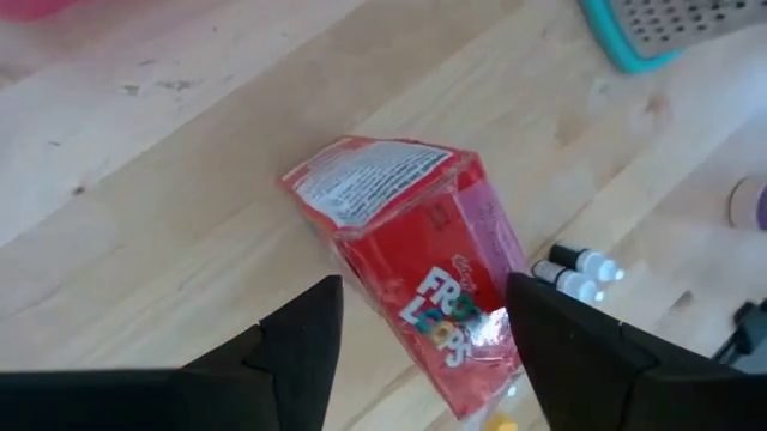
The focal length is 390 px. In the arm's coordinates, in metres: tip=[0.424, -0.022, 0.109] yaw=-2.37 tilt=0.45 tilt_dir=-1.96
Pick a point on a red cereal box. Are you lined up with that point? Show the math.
Red cereal box: at (415, 259)
Spot straight below the gripper: (422, 286)
Gap right in the picture ≈ -0.010 m
Gap up in the picture ≈ 0.013 m
Picture right, in the arm's axes = (cos(yaw), sin(yaw)) = (cos(-2.37), sin(-2.37)) = (-0.717, -0.697)
Picture up, in the arm's axes = (-sin(yaw), cos(yaw)) = (0.697, -0.717)
Move = gap right · picture right + gap up · picture up = -0.010 · (-0.717, -0.697) + 0.013 · (0.697, -0.717) = (0.016, -0.002) m
New position = tip + move = (0.424, -0.022) + (0.016, -0.002) = (0.440, -0.024) m
Distance to move = √(0.016² + (-0.002)²) = 0.016 m
Lined up (within 0.02 m)? 0.016 < 0.02, so yes
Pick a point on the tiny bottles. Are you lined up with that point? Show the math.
Tiny bottles: at (577, 265)
Spot straight below the gripper: (422, 286)
Gap right in the picture ≈ 0.155 m
Gap up in the picture ≈ -0.034 m (measured parallel to the ground, though from here the point appears above the landing spot)
Picture right, in the arm's axes = (cos(yaw), sin(yaw)) = (cos(-2.37), sin(-2.37)) = (-0.717, -0.697)
Picture up, in the arm's axes = (-sin(yaw), cos(yaw)) = (0.697, -0.717)
Move = gap right · picture right + gap up · picture up = 0.155 · (-0.717, -0.697) + (-0.034) · (0.697, -0.717) = (-0.135, -0.084) m
New position = tip + move = (0.424, -0.022) + (-0.135, -0.084) = (0.289, -0.106) m
Distance to move = √((-0.135)² + (-0.084)²) = 0.159 m
Lined up (within 0.02 m)? 0.159 ≥ 0.02, so no
